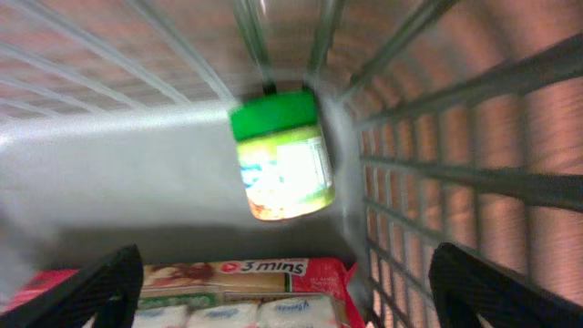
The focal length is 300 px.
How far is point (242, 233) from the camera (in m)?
0.27
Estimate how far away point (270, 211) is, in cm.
21.8
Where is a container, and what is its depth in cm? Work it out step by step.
Pixel: (294, 177)
Edge pixels: (269, 96), (296, 216)
Span in the image = √((296 - 269)² + (216 - 96)²) = 123 px
Physical span ≈ 8.8 cm
Depth = focal length × physical span / span in the image = 300 × 8.8 / 123 = 21.5 cm
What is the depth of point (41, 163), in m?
0.27
